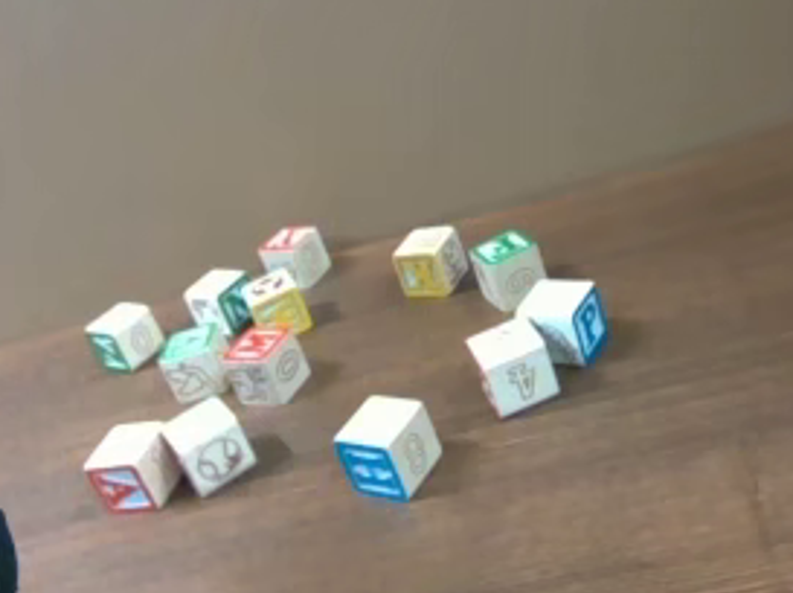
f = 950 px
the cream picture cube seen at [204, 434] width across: 1.2 in.
